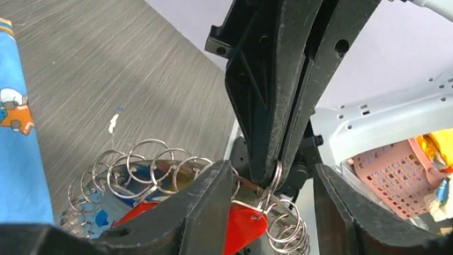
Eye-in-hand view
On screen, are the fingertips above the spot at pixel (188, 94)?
Nope.
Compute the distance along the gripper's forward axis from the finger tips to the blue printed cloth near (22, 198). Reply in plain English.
Roughly 0.050 meters.
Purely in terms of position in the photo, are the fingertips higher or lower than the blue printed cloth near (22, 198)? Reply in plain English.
The fingertips are higher in the photo.
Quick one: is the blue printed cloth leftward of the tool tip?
yep
